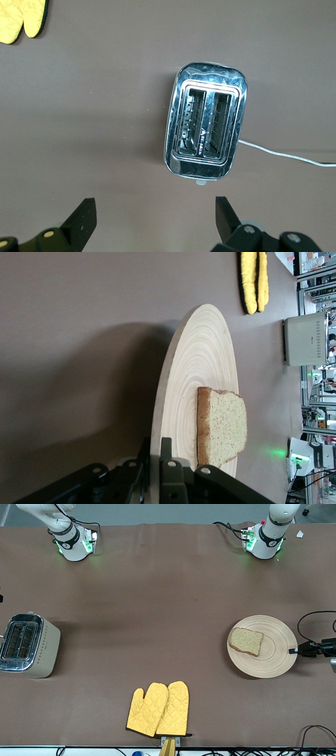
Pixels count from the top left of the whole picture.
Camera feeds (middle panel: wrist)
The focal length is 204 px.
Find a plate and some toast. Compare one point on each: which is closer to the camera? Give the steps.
Plate: pixel (193, 372), depth ≈ 24.9 cm
Toast: pixel (223, 426), depth ≈ 29.0 cm
Compare the depths: 24.9 < 29.0
Closer: plate
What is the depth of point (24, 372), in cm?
14.9
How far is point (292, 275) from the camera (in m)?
1.337
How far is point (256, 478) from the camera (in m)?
0.611
